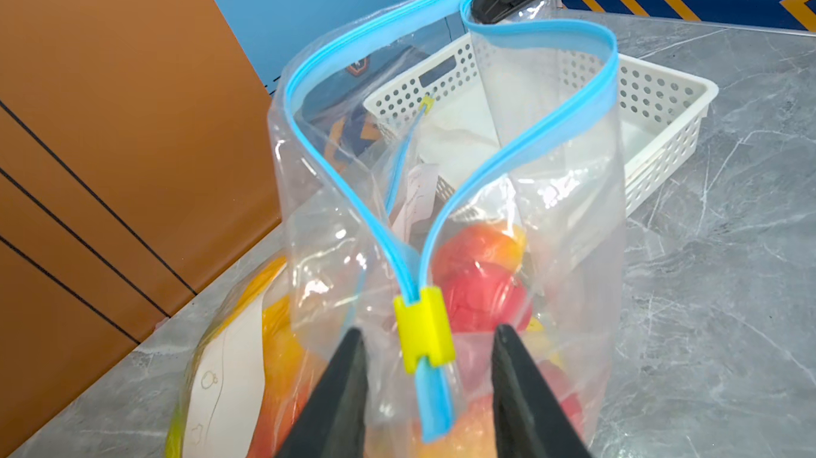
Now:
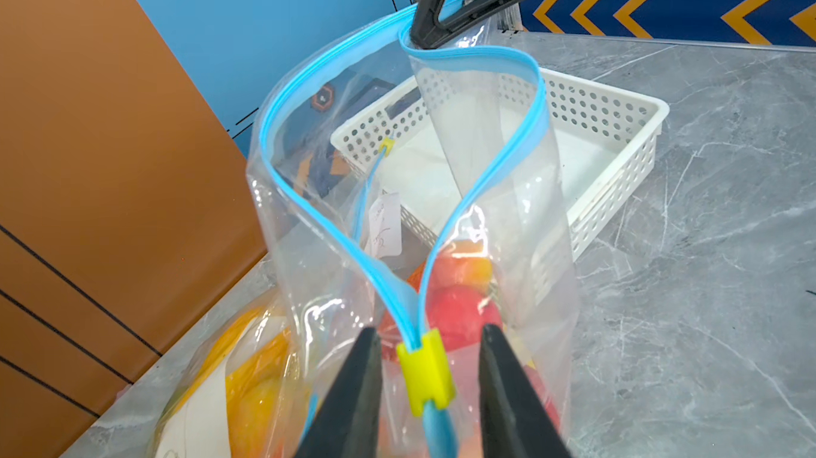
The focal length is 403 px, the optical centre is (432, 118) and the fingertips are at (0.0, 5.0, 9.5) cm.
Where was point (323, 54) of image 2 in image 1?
[367, 23]
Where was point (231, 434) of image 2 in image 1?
[265, 363]
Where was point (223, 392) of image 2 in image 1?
[259, 325]
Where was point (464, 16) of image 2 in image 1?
out of view
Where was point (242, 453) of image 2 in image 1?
[275, 381]
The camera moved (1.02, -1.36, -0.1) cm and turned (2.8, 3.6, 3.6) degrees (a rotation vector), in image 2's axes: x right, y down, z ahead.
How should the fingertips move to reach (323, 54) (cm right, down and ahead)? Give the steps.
Same point in image 1: (367, 23)
Lens distortion: small, but non-square pixels can throw off triangulation
Depth ≈ 18.8 cm
Right of the camera ≈ -5.1 cm
Down from the camera ≈ -2.8 cm
Offset = (right, down, depth) − fingertips = (-5.1, -2.8, 18.8) − (0.0, 5.0, 9.5) = (-5.1, -7.8, 9.3) cm
Between the fingers? no
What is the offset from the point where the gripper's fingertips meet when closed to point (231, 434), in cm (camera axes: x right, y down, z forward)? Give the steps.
Same point in image 1: (265, 363)
Lens distortion: small, but non-square pixels can throw off triangulation
Depth ≈ 26.0 cm
Right of the camera ≈ -13.0 cm
Down from the camera ≈ 19.1 cm
Offset = (right, down, depth) − fingertips = (-13.0, 19.1, 26.0) − (0.0, 5.0, 9.5) = (-13.0, 14.1, 16.5) cm
Between the fingers? no
